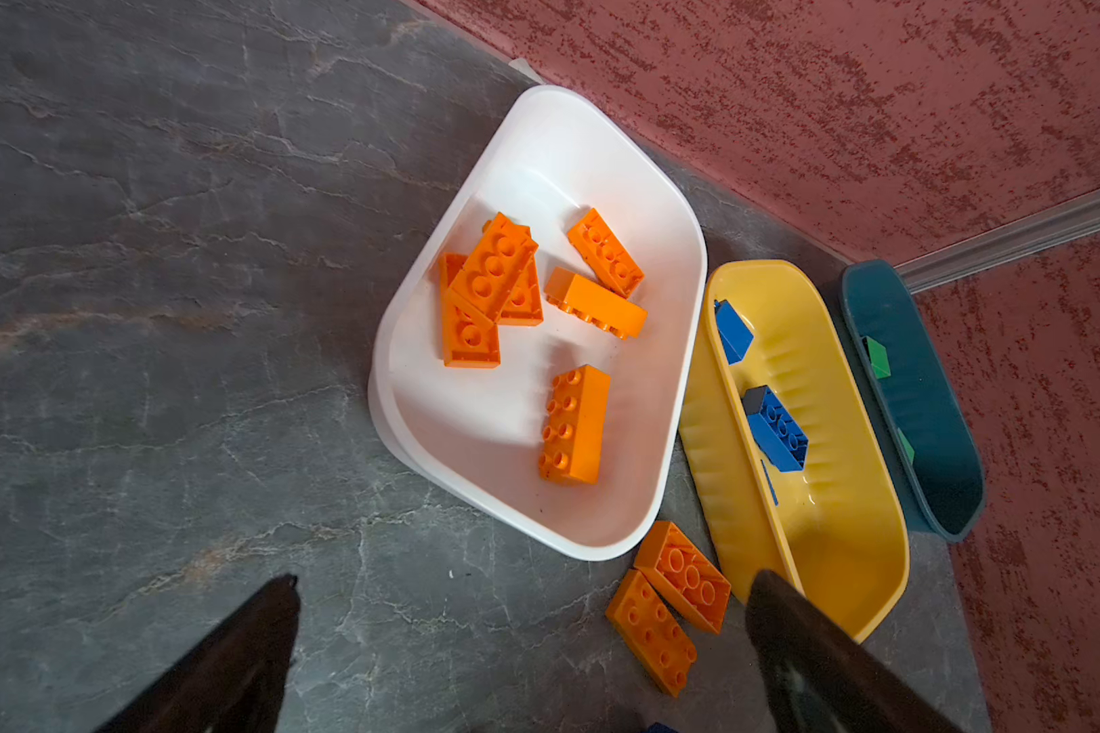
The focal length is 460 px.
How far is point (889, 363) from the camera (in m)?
0.514
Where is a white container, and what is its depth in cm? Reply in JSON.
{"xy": [457, 421], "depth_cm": 25.9}
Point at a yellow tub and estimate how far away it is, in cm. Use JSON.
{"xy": [828, 534], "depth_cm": 39.0}
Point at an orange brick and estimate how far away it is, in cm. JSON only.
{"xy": [579, 396], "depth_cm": 27.1}
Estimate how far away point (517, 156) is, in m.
0.322
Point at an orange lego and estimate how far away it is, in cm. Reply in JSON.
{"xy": [638, 614], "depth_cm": 27.3}
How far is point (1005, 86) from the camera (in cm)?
39.7
